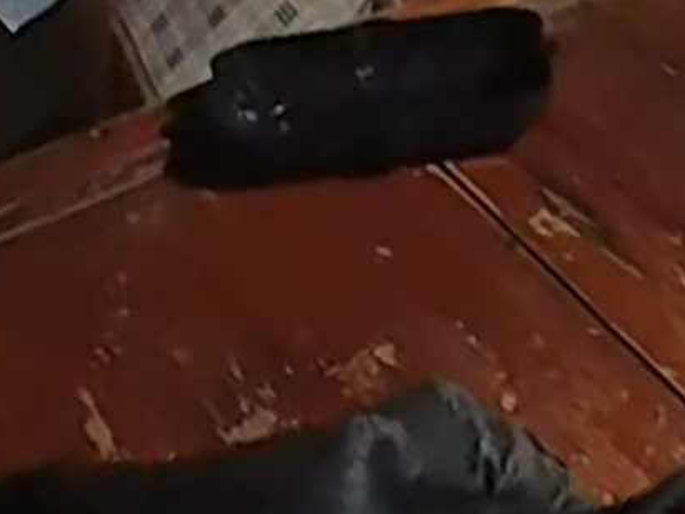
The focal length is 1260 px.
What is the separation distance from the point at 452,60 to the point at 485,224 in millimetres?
64

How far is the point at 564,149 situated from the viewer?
41.7 cm

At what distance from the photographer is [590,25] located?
0.469 m

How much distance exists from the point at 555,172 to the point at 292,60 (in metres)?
0.100

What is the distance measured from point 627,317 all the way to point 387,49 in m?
0.135

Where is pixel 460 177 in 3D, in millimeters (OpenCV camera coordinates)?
(40, -26, 418)

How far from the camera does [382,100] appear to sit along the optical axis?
0.432 m

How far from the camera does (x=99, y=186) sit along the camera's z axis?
0.431m

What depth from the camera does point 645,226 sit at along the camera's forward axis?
0.390 meters

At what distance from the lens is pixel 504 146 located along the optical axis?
42.4 centimetres

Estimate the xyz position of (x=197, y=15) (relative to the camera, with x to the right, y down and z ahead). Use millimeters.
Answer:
(-65, -109, 589)

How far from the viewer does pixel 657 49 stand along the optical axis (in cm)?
45.5

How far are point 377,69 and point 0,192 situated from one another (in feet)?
0.429

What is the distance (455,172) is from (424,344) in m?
0.079

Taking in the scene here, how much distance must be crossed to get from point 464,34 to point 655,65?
0.236 ft

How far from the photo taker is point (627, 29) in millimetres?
466

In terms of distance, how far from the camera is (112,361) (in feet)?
1.228

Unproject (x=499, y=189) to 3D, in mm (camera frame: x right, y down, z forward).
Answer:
(52, -22, 411)
